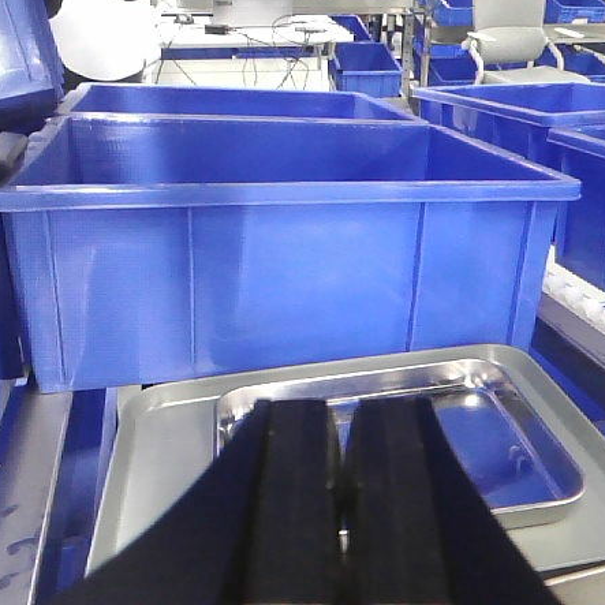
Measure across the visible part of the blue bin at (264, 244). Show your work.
True size ~ 44.3 cm
Edge pixels: (11, 256), (551, 232)
Size in the image = sqrt((551 - 11)**2 + (256 - 232)**2) = 541 px
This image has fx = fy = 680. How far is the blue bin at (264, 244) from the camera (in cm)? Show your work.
Depth = focal length * true size / size in the image = 680 * 44.3 / 541 = 55.7 cm
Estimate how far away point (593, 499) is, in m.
0.444
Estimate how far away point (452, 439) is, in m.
0.519
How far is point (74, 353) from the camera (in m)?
0.533
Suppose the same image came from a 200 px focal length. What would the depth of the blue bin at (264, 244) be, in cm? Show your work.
Depth = focal length * true size / size in the image = 200 * 44.3 / 541 = 16.4 cm
